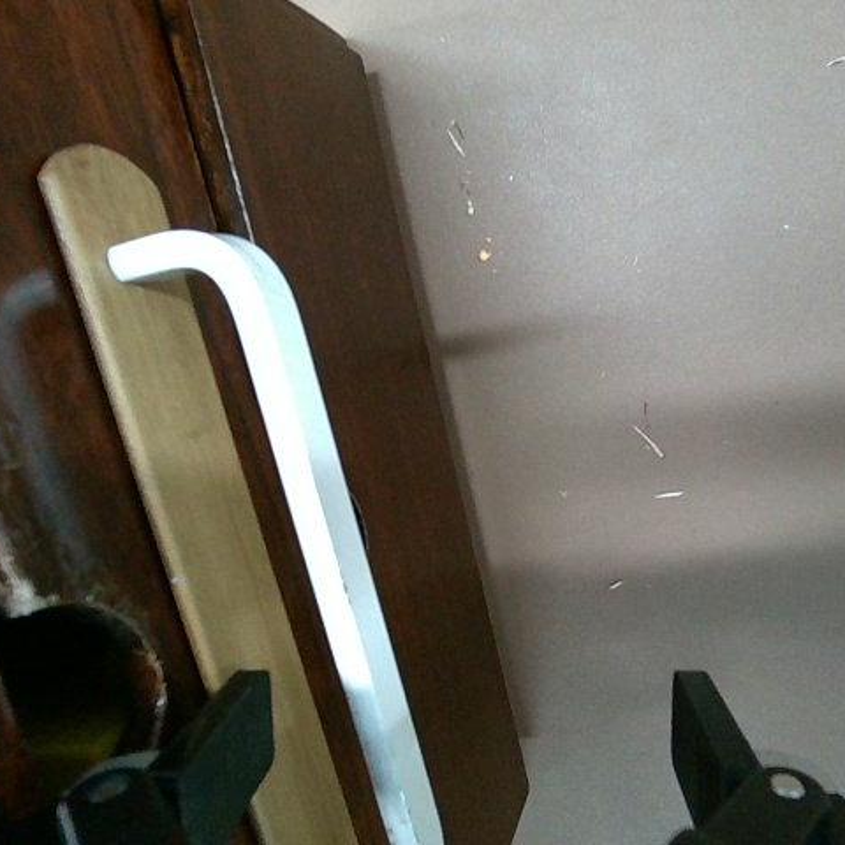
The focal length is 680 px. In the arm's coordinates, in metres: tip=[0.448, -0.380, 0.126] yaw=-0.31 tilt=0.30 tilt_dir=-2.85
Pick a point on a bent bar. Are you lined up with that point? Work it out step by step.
Bent bar: pixel (301, 477)
Spot straight below the gripper: (570, 497)
Offset right in the image ≈ -0.027 m
Offset up in the image ≈ 0.059 m
Image right, in the arm's axes = (cos(yaw), sin(yaw)) = (cos(-0.31), sin(-0.31)) = (0.952, -0.305)
Image up, in the arm's axes = (-sin(yaw), cos(yaw)) = (0.305, 0.952)
Move = offset right × image right + offset up × image up = -0.027 × (0.952, -0.305) + 0.059 × (0.305, 0.952) = (-0.008, 0.064) m
New position = tip + move = (0.448, -0.380) + (-0.008, 0.064) = (0.440, -0.316) m
Length of the move = √((-0.008)² + 0.064²) = 0.064 m
Lined up (within 0.02 m)? 0.064 ≥ 0.02, so no
